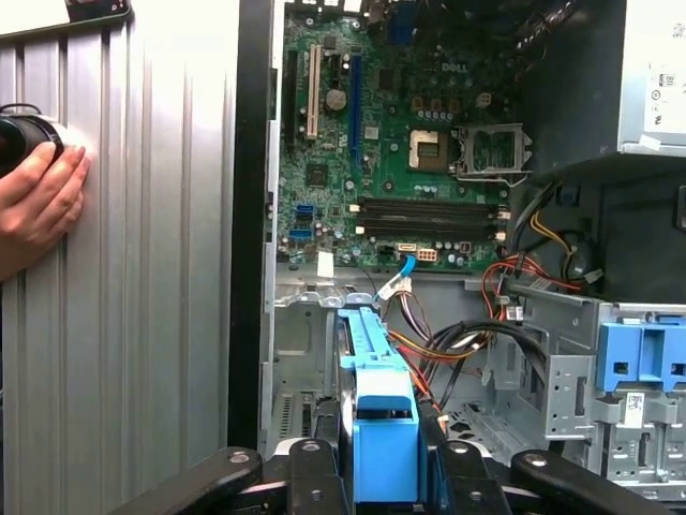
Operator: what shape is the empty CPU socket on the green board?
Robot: It's roughly square.
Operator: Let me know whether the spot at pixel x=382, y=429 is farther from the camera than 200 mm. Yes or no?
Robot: no
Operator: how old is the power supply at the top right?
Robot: I can't tell its age from the photo.
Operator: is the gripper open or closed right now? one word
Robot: Closed
